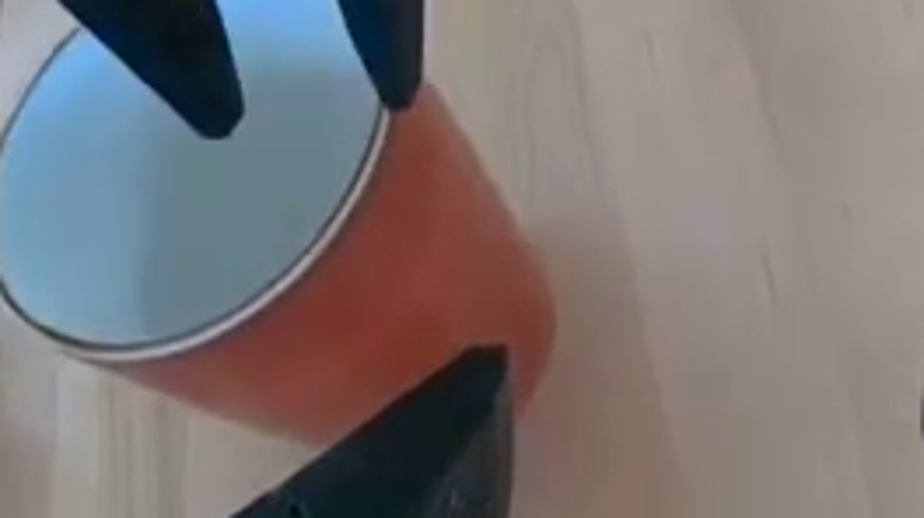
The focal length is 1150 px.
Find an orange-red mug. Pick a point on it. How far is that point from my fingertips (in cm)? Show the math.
Where the fingertips would meet: pixel (729, 410), depth ≈ 10.9 cm
Orange-red mug: pixel (274, 264), depth ≈ 20.6 cm
Forward = object depth - fingertip depth = 20.6 - 10.9 = 9.7 cm
Right of the fingertips ≈ -7.3 cm
Down from the fingertips ≈ -1.0 cm
Distance = sqrt(forward^2 + right^2 + down^2) = sqrt(9.7^2 + (-7.3)^2 + (-1.0)^2) = 12.2 cm
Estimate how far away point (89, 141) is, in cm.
23.6
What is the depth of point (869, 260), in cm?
29.7
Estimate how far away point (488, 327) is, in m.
0.269
